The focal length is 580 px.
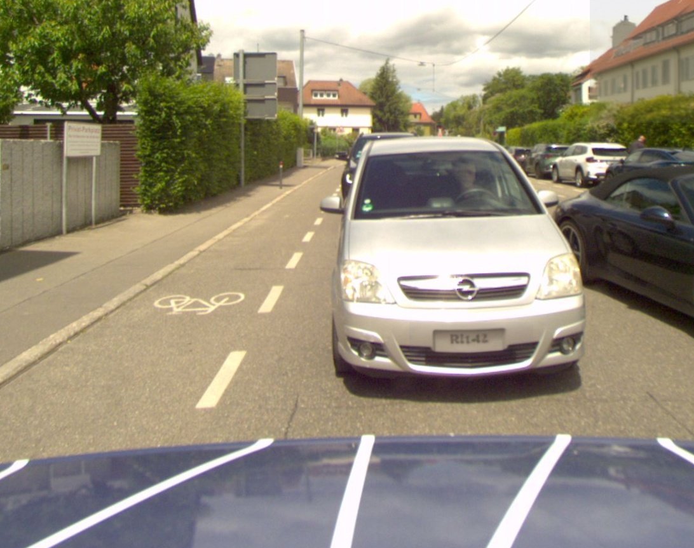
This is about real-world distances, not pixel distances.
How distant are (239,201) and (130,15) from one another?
599cm

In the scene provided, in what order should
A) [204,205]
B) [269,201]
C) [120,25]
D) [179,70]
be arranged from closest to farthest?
[120,25] → [179,70] → [204,205] → [269,201]

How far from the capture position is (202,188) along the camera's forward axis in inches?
575

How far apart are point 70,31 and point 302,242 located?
24.3ft

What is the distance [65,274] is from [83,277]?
1.06 feet

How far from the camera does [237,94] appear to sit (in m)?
18.4

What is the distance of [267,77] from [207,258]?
461 inches

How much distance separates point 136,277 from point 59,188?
3.43 metres

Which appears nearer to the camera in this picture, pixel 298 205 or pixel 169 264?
pixel 169 264

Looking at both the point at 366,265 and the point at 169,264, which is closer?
the point at 366,265

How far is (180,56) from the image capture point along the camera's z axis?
612 inches

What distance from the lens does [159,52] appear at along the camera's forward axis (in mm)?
12712

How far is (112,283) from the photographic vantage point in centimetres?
741

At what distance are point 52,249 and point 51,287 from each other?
8.03ft

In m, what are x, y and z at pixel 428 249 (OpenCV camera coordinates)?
(0.52, -0.16, 3.80)

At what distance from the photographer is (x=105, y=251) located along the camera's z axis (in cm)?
954

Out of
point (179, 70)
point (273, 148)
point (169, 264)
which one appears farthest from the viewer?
point (273, 148)

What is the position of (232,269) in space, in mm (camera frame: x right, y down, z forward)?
(-1603, -77, 8190)

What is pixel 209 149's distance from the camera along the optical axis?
14367 mm

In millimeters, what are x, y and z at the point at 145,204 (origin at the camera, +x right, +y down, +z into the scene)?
(-4364, -1486, 12521)

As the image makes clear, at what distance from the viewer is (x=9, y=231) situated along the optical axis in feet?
28.8

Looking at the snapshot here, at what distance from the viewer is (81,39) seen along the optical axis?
12017mm

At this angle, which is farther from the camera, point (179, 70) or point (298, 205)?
point (298, 205)
